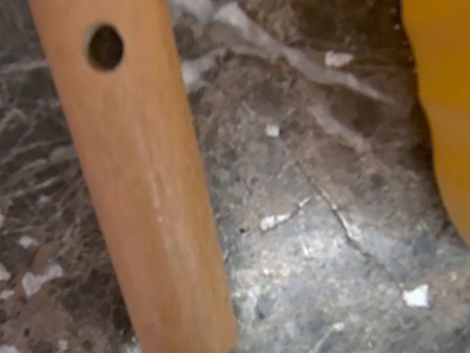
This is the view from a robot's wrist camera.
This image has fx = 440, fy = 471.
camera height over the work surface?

around 101 mm

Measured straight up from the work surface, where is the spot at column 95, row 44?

around 23 mm

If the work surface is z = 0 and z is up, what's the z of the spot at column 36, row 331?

around 0 mm

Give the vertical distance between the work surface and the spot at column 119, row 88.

around 24 mm

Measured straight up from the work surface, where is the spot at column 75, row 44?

around 23 mm

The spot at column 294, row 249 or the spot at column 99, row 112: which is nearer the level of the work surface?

the spot at column 294, row 249

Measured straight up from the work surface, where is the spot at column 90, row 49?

around 23 mm

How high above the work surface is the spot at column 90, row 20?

around 24 mm

